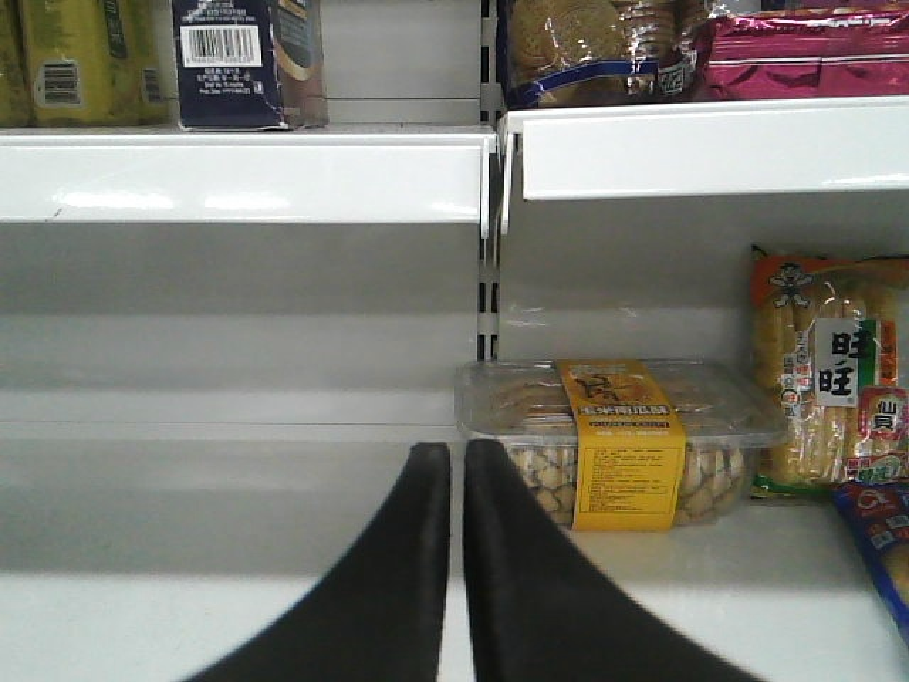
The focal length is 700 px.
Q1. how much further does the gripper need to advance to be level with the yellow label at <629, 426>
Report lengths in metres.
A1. 0.323 m.

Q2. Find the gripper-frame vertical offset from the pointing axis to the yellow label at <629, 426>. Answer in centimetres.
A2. Down by 17.4 cm.

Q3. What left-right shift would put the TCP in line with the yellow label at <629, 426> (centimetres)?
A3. Right by 12.7 cm.

